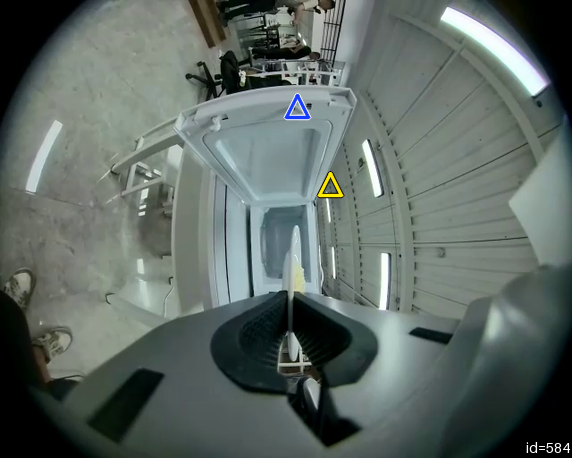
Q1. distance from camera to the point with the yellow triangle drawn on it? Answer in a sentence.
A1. The point with the yellow triangle drawn on it lies at roughly 15.5 ft from the camera.

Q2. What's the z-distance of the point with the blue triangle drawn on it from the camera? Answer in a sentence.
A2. The point with the blue triangle drawn on it sits 0.4 ft from the camera.

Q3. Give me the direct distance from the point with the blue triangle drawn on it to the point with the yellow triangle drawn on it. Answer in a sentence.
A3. Measured in 3D, the distance from the point with the blue triangle drawn on it to the point with the yellow triangle drawn on it is 16.6 ft.

